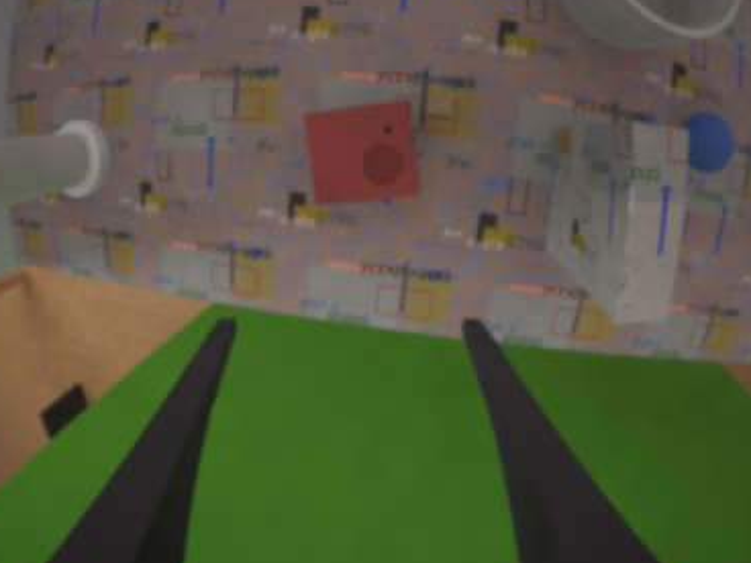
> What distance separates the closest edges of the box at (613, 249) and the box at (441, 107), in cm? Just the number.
9
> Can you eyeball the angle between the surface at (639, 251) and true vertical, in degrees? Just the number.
90
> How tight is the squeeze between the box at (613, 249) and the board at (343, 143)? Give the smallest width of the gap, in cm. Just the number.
12
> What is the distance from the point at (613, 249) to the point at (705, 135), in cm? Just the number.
18
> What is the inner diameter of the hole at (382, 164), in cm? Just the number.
4
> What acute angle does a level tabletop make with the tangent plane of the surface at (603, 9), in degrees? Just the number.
87
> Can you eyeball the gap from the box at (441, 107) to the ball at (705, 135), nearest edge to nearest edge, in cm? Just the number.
22
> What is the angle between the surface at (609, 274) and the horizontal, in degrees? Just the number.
90
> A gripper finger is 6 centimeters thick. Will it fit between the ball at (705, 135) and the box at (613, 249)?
Yes.
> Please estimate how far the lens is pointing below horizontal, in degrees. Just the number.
69
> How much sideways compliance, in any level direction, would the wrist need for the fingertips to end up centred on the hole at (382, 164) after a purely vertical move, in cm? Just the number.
4
